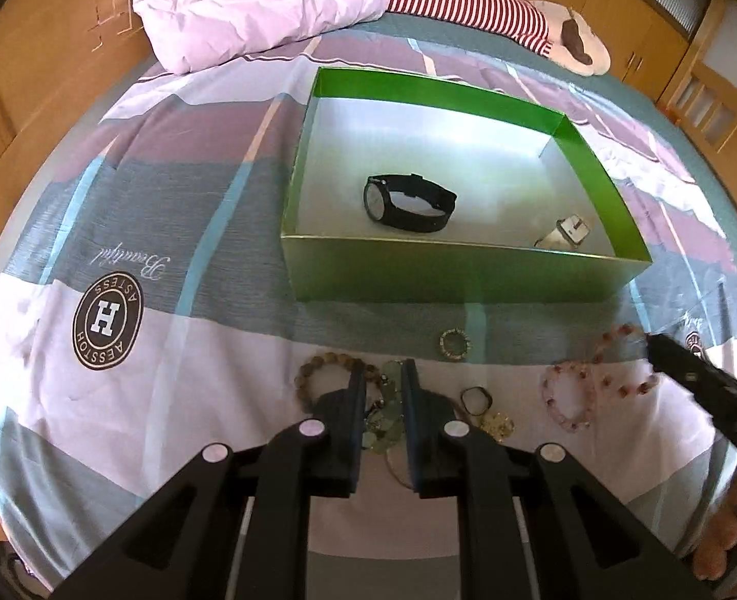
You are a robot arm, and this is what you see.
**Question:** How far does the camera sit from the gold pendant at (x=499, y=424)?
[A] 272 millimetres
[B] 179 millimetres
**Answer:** B

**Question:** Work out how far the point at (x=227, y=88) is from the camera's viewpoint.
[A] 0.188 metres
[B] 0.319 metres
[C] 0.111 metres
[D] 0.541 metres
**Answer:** B

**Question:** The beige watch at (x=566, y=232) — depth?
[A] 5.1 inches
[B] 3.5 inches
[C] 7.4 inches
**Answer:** C

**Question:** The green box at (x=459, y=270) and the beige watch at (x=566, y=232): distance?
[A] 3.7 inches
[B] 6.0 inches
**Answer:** A

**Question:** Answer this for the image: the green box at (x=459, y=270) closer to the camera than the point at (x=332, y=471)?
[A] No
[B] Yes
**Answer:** A

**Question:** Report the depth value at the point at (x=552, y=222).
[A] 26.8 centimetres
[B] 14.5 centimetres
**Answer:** A

